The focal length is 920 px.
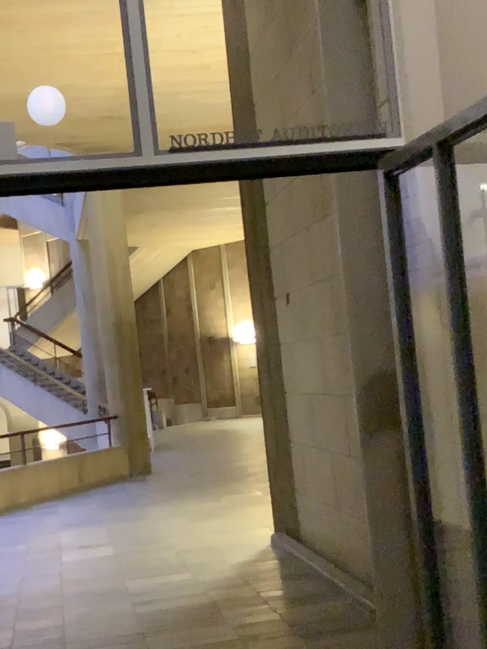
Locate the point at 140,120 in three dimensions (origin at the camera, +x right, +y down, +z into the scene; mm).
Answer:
(-342, -676, 3062)

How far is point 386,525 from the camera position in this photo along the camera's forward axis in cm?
407

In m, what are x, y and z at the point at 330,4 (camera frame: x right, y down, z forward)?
(0.39, -1.45, 4.26)

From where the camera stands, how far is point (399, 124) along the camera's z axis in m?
3.23

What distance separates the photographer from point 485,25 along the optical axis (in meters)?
2.81

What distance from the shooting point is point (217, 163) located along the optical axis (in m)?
3.10

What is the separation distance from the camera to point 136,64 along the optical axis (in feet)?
10.1

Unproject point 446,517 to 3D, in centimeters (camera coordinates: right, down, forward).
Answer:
(64, 60, 291)

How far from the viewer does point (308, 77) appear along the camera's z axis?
175 inches

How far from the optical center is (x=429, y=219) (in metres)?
3.01

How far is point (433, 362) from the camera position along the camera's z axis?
293 cm

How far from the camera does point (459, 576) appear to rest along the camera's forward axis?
3095mm
